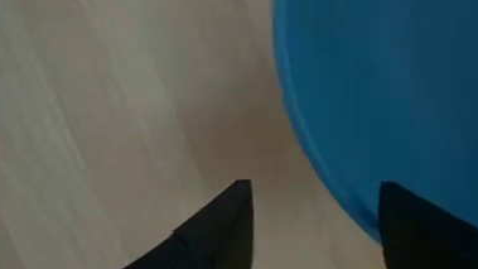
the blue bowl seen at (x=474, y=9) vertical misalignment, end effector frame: 43 mm up.
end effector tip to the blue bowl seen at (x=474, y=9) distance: 92 mm.
